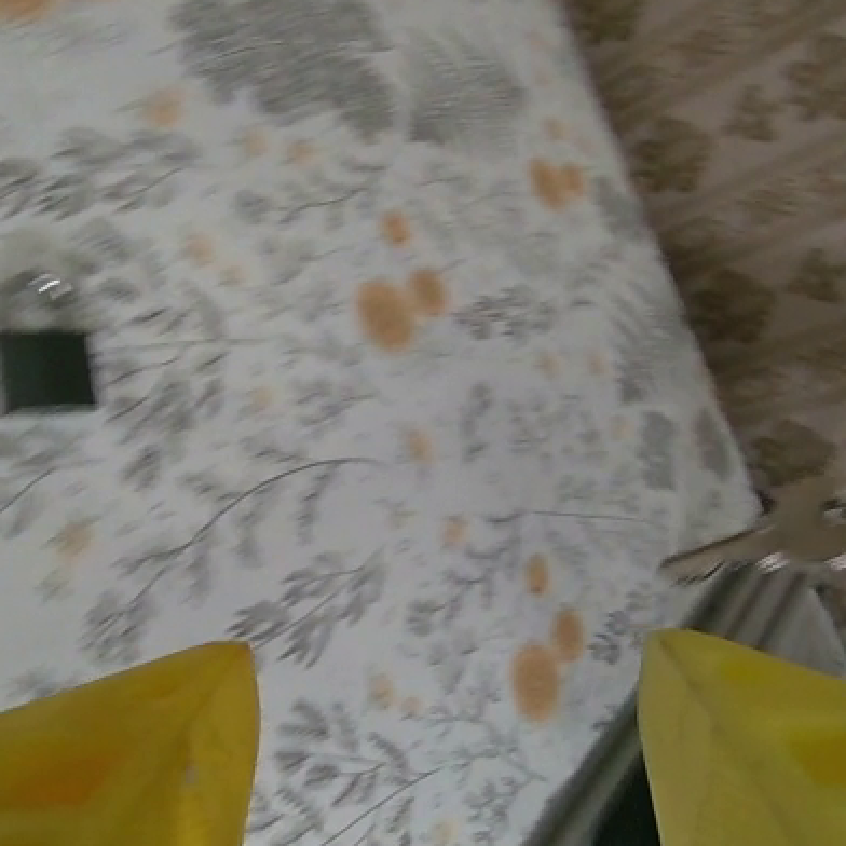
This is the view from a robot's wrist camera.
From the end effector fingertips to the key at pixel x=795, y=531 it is 8.4 cm.
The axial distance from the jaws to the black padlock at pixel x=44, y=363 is 18.3 cm.
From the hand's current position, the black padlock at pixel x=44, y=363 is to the left.
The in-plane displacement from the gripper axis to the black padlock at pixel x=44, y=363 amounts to 13.3 cm to the left and 4.9 cm down.
